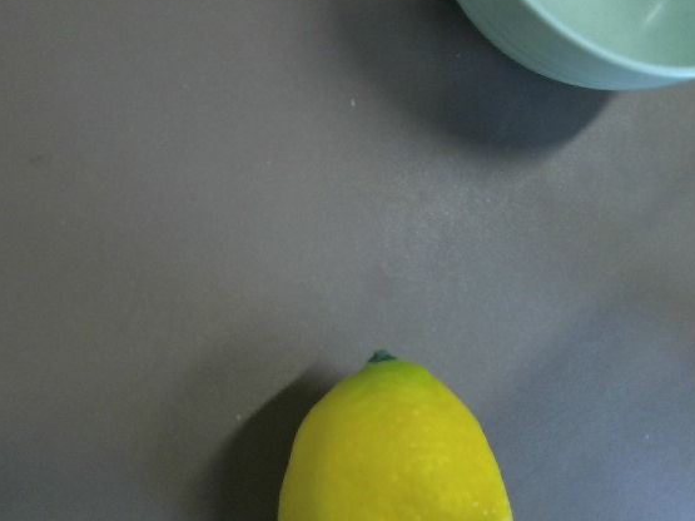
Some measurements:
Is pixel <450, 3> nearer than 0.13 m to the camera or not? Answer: No
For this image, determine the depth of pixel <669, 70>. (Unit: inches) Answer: 6.3 in
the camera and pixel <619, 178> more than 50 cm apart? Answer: No
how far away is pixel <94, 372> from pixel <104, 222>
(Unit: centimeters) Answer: 4.6 cm
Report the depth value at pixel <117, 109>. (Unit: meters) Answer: 0.183 m
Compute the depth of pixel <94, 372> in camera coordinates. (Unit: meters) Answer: 0.175 m
